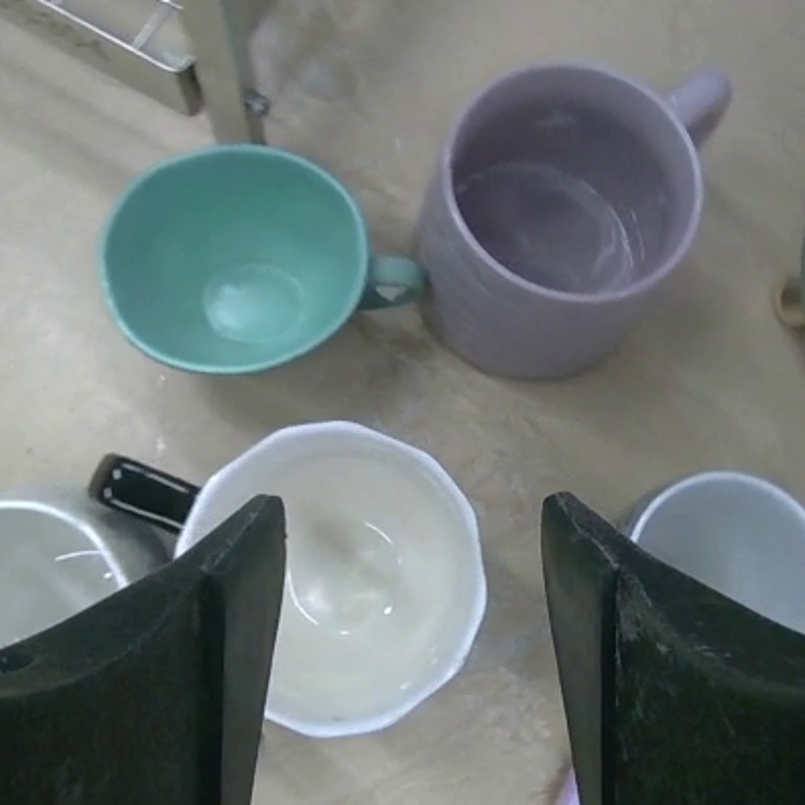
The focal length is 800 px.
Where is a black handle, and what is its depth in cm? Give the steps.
Pixel: (127, 484)
Edge pixels: (133, 514), (152, 467)
Size in the image = sqrt((152 - 133)^2 + (514 - 467)^2) = 51 px
Physical size: about 1.4 cm
Depth = focal length * physical size / size in the image = 800 * 1.4 / 51 = 22.0 cm
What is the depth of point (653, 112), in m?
0.28
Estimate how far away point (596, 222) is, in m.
0.35
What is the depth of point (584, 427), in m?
0.34
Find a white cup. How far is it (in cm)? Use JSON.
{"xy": [722, 525], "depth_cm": 27.5}
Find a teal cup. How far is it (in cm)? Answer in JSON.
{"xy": [238, 261], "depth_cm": 33.5}
